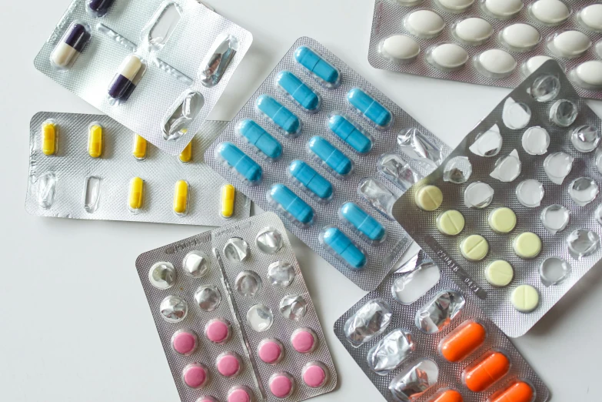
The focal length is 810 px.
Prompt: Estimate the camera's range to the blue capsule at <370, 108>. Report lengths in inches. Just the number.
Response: 11.7

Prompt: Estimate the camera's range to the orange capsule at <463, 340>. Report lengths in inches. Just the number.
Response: 11.6

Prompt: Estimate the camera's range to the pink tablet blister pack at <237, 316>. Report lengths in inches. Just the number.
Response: 11.9

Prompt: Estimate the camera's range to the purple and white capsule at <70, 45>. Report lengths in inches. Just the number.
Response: 11.9

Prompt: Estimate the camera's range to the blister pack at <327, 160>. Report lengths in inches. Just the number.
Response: 11.8

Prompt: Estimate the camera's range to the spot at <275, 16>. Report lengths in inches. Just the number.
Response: 12.3

